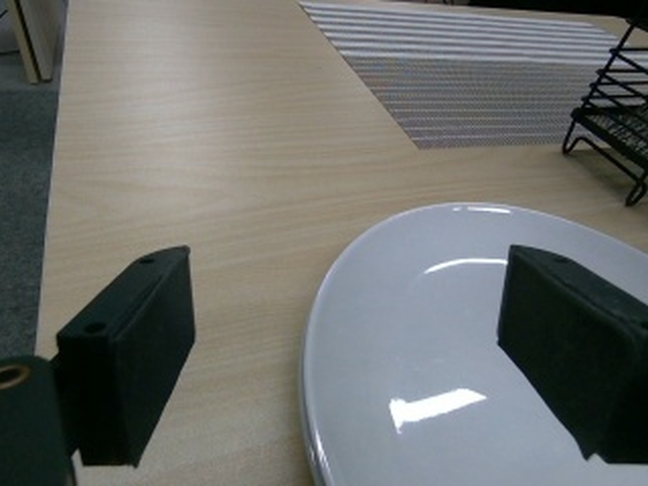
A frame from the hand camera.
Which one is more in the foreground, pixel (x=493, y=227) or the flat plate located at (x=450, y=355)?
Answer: The flat plate located at (x=450, y=355)
